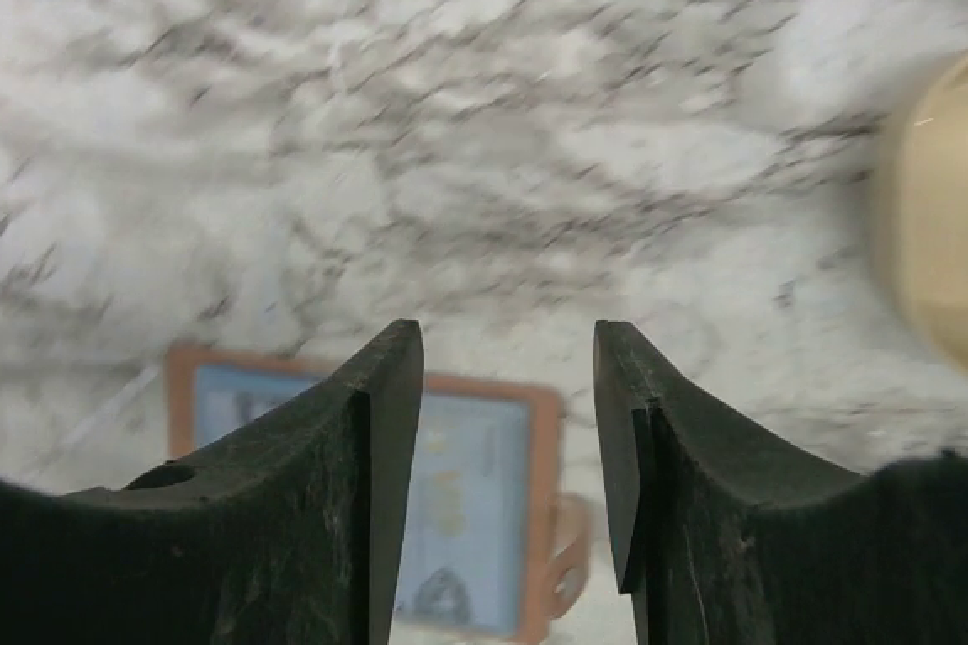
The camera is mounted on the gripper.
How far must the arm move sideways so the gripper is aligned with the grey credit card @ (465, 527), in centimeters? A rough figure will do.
left 2 cm
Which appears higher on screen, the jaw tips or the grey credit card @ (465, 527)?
the jaw tips
